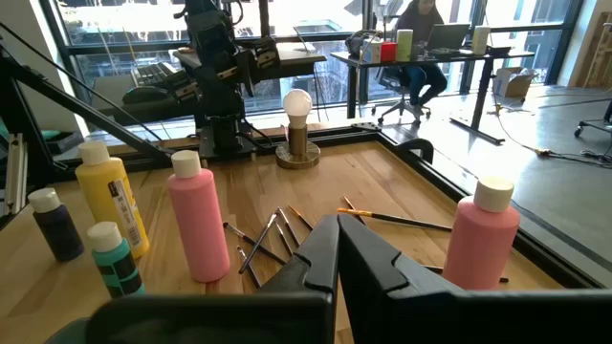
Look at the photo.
Between the tall pink bottle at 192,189 and the white cap at 493,187, the tinier object in reality is the white cap.
Left/right direction to push the white cap at 493,187 to the tall pink bottle: left.
